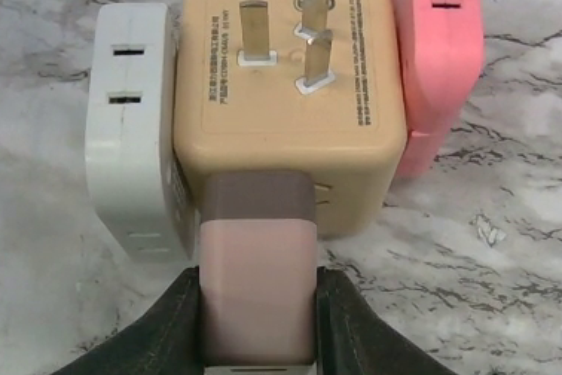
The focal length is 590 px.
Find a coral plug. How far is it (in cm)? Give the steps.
Position in the image: (437, 43)
Opposite edges: (399, 49), (484, 44)
Span in the image = √((484 - 399)² + (49 - 44)²) = 85 px
Physical span ≈ 2.0 cm
Depth = focal length · physical span / span in the image = 590 · 2.0 / 85 = 13.9 cm
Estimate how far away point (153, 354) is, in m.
0.093
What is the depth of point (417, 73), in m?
0.137
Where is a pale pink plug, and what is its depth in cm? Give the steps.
Position in the image: (256, 296)
Opposite edges: (257, 171), (257, 365)
Span in the image = 365 - 171 = 194 px
Physical span ≈ 4.4 cm
Depth = focal length · physical span / span in the image = 590 · 4.4 / 194 = 13.4 cm
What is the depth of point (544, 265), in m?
0.189
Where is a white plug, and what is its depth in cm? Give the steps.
Position in the image: (130, 122)
Opposite edges: (85, 138), (169, 130)
Span in the image = √((169 - 85)² + (138 - 130)²) = 84 px
Physical span ≈ 1.8 cm
Depth = focal length · physical span / span in the image = 590 · 1.8 / 84 = 12.6 cm
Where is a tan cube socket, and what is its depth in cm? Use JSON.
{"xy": [283, 101], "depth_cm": 14.0}
